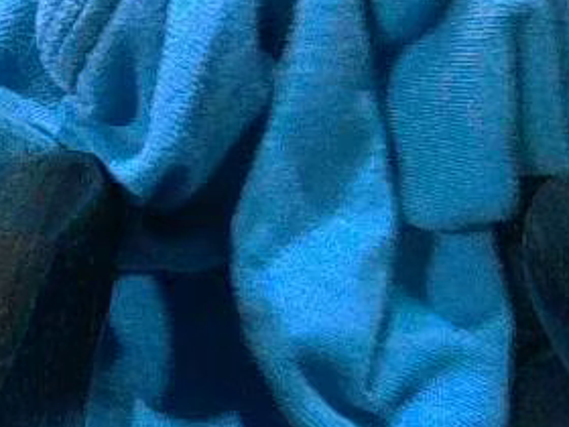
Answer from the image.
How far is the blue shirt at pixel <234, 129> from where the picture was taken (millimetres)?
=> 95
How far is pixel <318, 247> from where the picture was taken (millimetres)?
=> 96
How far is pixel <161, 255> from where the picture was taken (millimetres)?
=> 100
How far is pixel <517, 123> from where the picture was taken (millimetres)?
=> 100
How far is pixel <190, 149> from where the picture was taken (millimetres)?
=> 94
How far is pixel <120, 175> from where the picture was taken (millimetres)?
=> 96
